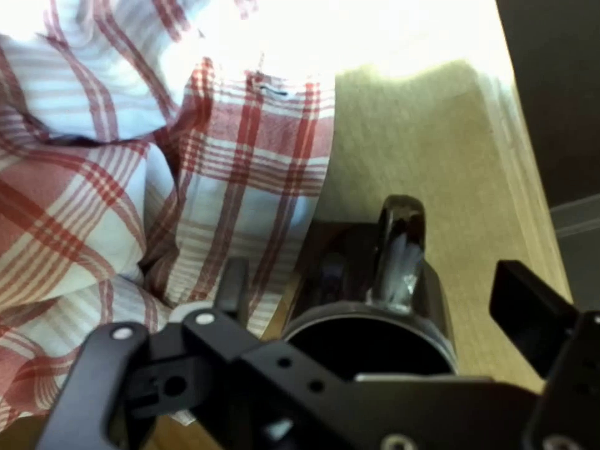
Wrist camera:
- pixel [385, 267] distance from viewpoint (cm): 17
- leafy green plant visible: No.
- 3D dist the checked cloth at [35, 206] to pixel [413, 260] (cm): 13
